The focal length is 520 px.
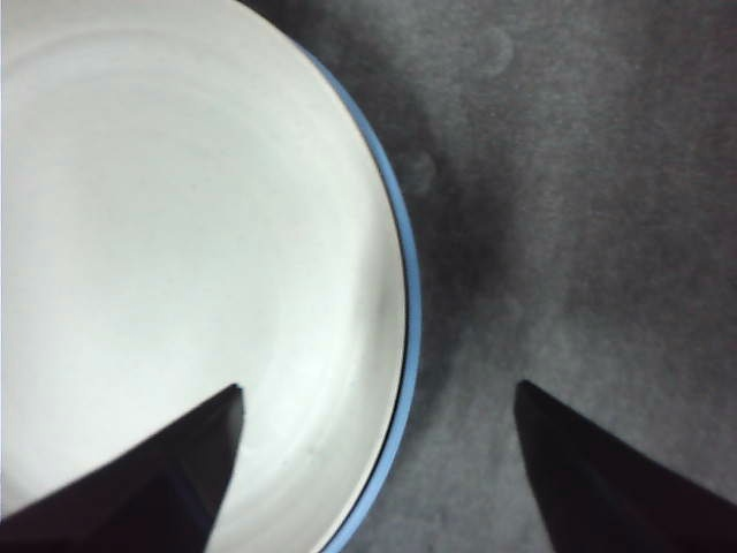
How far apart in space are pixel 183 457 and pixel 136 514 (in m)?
0.014

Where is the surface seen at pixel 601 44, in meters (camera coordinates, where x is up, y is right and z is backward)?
(0.068, 0.066, -0.153)

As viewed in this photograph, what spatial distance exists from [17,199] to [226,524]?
5.55 inches

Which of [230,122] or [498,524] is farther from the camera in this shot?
[230,122]

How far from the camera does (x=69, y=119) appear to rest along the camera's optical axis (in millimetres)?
188

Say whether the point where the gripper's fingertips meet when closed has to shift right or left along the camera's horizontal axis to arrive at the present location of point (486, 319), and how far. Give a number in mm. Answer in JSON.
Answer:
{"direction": "right", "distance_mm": 32}

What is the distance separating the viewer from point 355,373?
16.3 centimetres

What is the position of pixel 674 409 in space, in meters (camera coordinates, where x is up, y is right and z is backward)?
(-0.038, 0.082, -0.145)

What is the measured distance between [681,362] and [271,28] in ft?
0.489

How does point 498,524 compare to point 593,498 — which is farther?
point 498,524

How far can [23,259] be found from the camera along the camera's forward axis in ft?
0.638

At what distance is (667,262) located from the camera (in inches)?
5.79

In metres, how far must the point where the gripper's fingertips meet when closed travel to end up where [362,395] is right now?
0.035

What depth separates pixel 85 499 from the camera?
75 millimetres

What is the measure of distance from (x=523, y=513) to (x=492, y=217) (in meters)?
0.089

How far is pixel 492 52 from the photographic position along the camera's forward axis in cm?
16.1

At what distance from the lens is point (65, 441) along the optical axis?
194mm

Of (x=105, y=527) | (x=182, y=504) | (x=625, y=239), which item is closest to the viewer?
(x=105, y=527)

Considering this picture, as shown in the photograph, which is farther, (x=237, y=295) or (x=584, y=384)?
(x=237, y=295)

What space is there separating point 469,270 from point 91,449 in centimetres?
15.2

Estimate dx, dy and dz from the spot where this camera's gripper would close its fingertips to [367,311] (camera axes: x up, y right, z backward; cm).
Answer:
(1.8, -0.4, -3.8)

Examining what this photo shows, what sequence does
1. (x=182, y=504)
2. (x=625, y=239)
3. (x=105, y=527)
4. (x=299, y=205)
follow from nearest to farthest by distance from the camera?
(x=105, y=527) → (x=182, y=504) → (x=625, y=239) → (x=299, y=205)

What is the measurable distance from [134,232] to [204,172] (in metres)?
0.034

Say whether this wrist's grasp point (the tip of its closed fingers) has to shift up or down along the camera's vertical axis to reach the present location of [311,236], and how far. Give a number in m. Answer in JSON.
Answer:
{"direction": "up", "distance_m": 0.042}

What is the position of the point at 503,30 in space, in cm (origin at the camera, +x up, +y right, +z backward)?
(7.5, 3.9, -16.1)

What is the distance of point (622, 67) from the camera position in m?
0.152

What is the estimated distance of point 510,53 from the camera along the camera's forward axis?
160 mm
